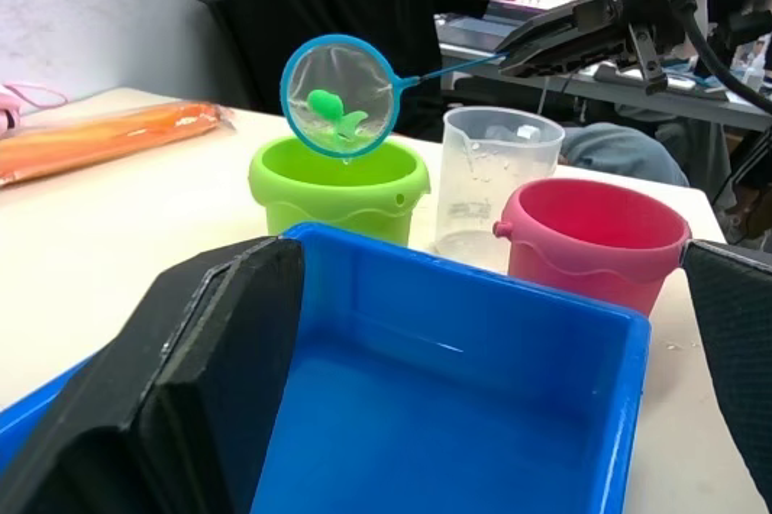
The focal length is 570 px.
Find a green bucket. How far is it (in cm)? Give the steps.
Location: (368, 196)
Opposite edges: (250, 180), (422, 194)
Span in pixels = √((422 - 250)² + (194 - 180)²) = 173 px
Real span ≈ 10.9 cm
Depth = focal length × real span / span in pixels = 570 × 10.9 / 173 = 35.9 cm
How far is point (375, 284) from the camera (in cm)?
31.6
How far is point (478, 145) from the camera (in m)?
0.378
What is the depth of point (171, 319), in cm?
6.4
